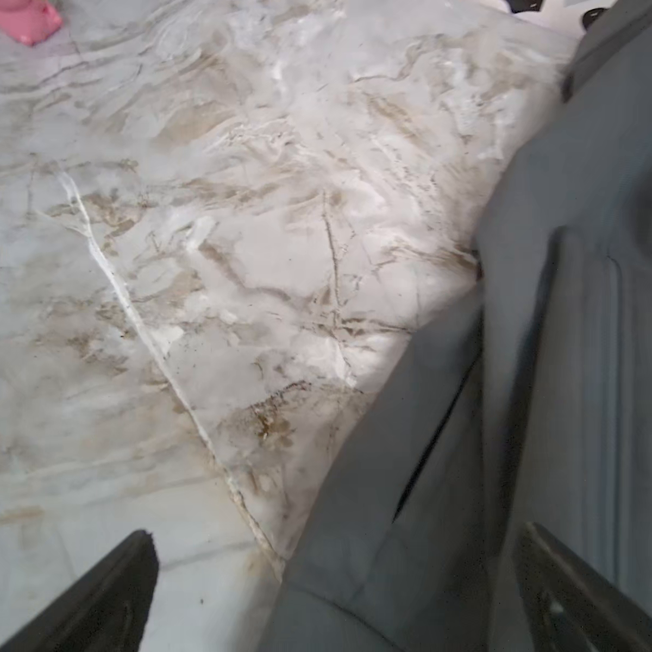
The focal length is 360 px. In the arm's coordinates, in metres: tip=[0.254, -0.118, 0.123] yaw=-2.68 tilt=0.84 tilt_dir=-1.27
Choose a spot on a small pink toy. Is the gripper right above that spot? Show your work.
Small pink toy: at (20, 23)
Where the gripper would land: (291, 521)
Gap right in the picture ~ -0.206 m
Gap up in the picture ~ 0.310 m
Picture right, in the arm's axes = (cos(yaw), sin(yaw)) = (cos(-2.68), sin(-2.68)) = (-0.895, -0.445)
Picture up, in the arm's axes = (-sin(yaw), cos(yaw)) = (0.445, -0.895)
Move = gap right * picture right + gap up * picture up = -0.206 * (-0.895, -0.445) + 0.310 * (0.445, -0.895) = (0.322, -0.186) m
New position = tip + move = (0.254, -0.118) + (0.322, -0.186) = (0.576, -0.304) m
Length of the move = sqrt(0.322**2 + (-0.186)**2) = 0.372 m
Lined up (within 0.02 m)? 0.372 >= 0.02, so no
